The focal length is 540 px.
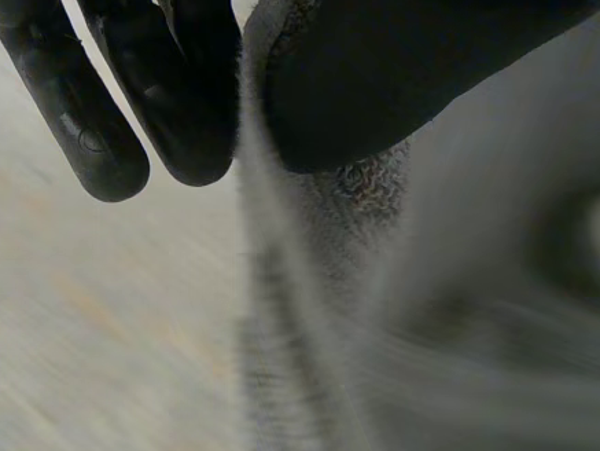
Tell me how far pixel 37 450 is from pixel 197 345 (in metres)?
0.205

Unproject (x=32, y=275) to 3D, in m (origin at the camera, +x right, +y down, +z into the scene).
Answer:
(-0.298, 0.056, 0.581)

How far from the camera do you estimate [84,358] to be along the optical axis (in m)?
0.567

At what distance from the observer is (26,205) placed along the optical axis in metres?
0.591

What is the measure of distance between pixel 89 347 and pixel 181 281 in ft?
0.402

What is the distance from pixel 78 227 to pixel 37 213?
53mm

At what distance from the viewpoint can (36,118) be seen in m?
0.601

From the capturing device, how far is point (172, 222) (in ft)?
1.902

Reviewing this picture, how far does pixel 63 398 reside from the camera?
1.851ft

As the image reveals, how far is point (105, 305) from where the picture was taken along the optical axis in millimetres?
572

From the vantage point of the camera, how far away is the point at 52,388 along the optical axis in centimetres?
56.6

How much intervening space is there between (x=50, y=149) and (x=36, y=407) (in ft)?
0.932

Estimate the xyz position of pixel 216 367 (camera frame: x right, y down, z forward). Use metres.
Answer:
(-0.085, 0.143, 0.548)

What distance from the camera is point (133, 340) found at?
562 millimetres
